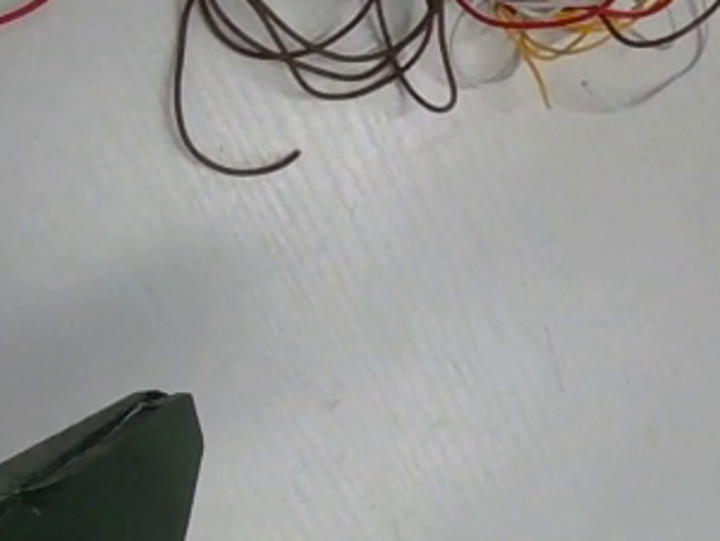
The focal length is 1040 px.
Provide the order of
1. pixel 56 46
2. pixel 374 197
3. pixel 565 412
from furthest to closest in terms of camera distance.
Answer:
pixel 565 412
pixel 374 197
pixel 56 46

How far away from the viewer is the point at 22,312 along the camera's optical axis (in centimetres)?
29.3

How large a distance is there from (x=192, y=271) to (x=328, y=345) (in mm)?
47

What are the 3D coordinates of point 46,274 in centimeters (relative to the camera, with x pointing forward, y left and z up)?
(29.4, 8.3, -0.1)

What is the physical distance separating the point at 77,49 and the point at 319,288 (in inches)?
3.71

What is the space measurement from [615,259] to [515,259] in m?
0.039

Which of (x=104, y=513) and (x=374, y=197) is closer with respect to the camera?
(x=104, y=513)

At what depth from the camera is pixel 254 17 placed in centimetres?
30.3

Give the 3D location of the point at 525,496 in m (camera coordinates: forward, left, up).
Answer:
(0.349, -0.057, -0.077)

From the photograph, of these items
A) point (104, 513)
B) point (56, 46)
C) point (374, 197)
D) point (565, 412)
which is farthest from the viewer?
point (565, 412)

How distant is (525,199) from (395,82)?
0.057 m

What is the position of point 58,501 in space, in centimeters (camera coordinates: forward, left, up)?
(10.8, 3.0, -2.3)

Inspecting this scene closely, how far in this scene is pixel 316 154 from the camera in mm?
314

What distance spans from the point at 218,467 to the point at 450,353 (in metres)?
0.080

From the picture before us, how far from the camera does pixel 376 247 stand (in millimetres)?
323

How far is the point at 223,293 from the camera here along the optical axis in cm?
30.9

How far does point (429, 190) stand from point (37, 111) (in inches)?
4.50

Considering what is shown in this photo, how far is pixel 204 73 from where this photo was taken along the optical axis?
301mm

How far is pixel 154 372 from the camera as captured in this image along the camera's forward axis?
0.306 meters

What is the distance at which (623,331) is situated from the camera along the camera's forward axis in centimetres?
35.5

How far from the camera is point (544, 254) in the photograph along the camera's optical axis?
34.1 centimetres

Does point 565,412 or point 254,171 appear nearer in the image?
point 254,171

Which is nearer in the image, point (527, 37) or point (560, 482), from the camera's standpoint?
point (527, 37)
